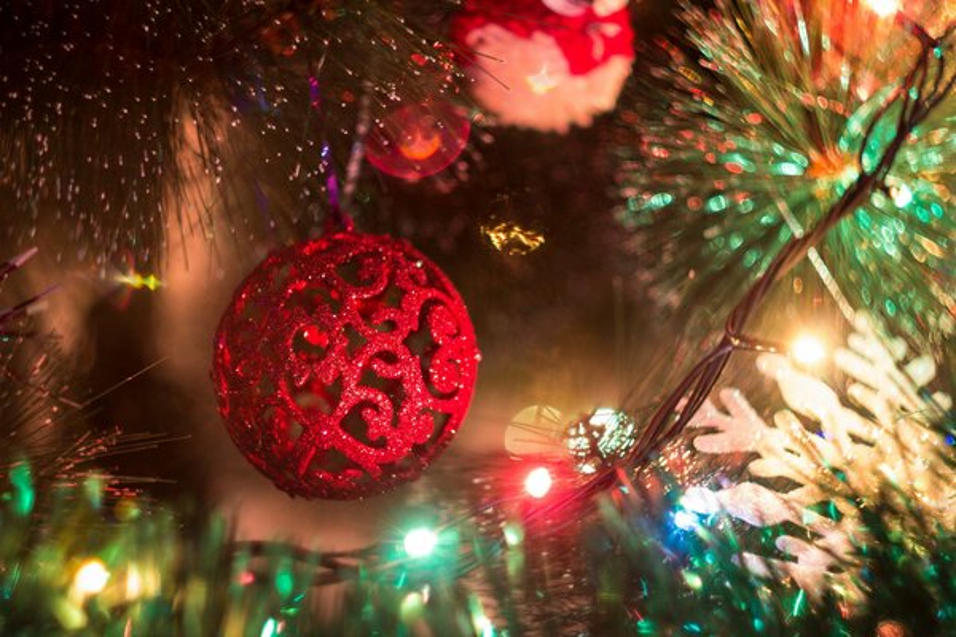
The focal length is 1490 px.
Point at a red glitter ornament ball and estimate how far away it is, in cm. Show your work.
Position in the image: (343, 367)
Edge pixels: (270, 478), (419, 255)
Span in the image = sqrt((419 - 270)**2 + (478 - 255)**2) = 268 px
Actual span ~ 6.6 cm
Distance = focal length * actual span / span in the image = 1490 * 6.6 / 268 = 36.7 cm
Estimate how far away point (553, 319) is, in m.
0.478
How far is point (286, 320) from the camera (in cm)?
35.7
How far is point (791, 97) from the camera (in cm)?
36.2
